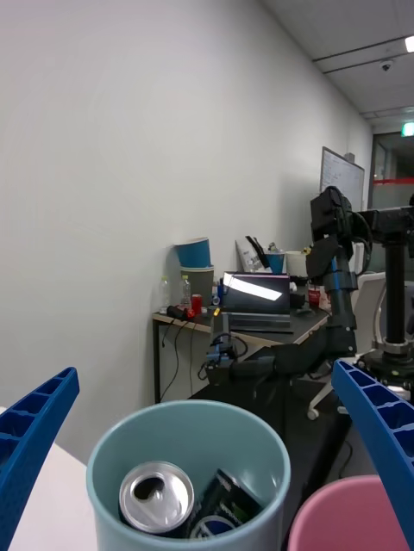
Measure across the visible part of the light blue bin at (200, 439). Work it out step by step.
Real size ~ 15.5 cm
Edges: (87, 475), (289, 475)
Size in pixels = 289 - 87 = 202 px
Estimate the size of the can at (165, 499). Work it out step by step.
Real size ~ 5.4 cm
Edges: (120, 488), (193, 506)
Size in pixels = sqrt((193 - 120)**2 + (506 - 488)**2) = 75 px
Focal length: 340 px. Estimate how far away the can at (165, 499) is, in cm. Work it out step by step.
Distance = focal length * real size / size in pixels = 340 * 5.4 / 75 = 24.5 cm
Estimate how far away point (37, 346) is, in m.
1.329
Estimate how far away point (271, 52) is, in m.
2.633
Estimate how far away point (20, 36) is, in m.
1.172
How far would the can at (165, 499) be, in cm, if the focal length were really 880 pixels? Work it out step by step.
Distance = focal length * real size / size in pixels = 880 * 5.4 / 75 = 63.4 cm
